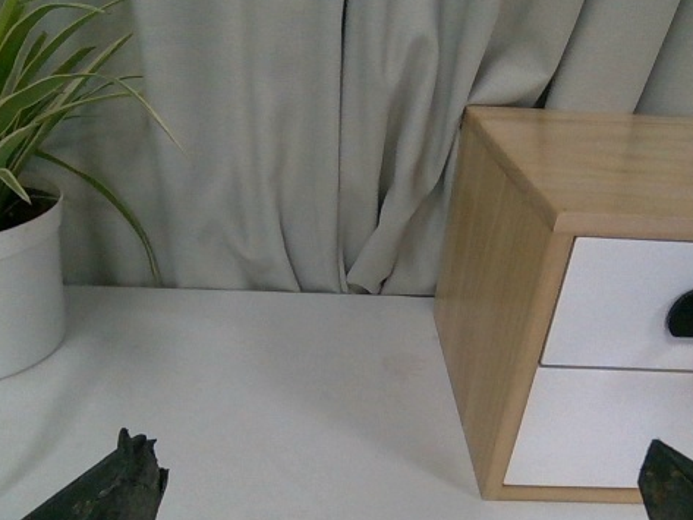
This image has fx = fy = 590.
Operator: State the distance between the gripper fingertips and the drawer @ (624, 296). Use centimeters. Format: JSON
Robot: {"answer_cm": 26.2}
